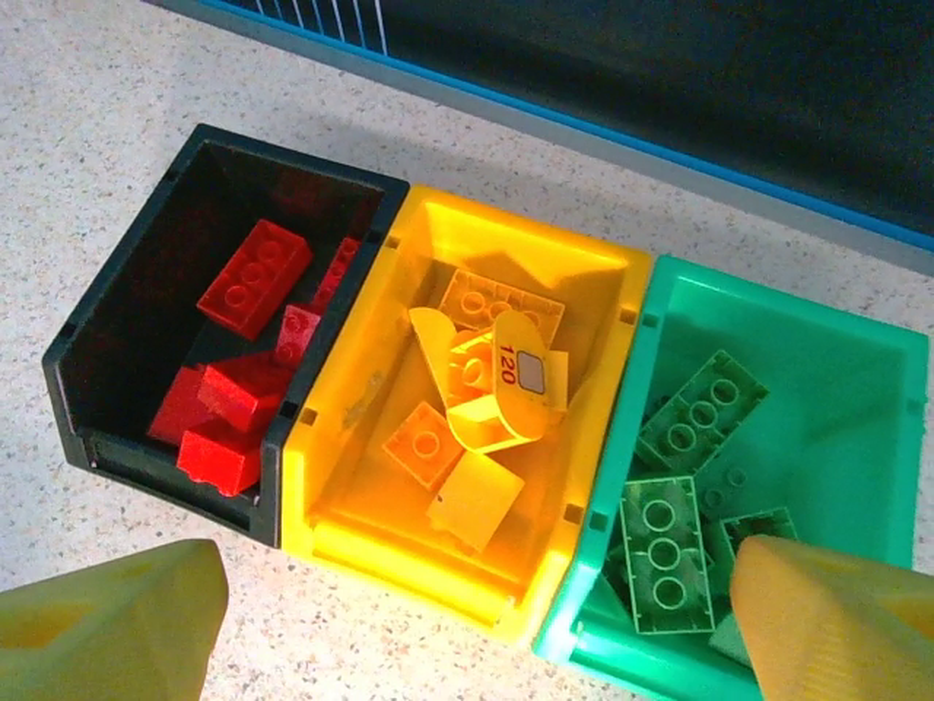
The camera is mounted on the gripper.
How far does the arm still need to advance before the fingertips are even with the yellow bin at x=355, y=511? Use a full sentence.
Moving straight along its axis, the tool tip reaches the level of the yellow bin at x=355, y=511 after 15.4 centimeters.
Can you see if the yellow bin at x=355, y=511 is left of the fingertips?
Yes
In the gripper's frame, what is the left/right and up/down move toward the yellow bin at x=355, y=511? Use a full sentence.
To line the gripper up with the yellow bin at x=355, y=511 in its own frame, it should move 5.9 centimeters left and 12.4 centimeters down.
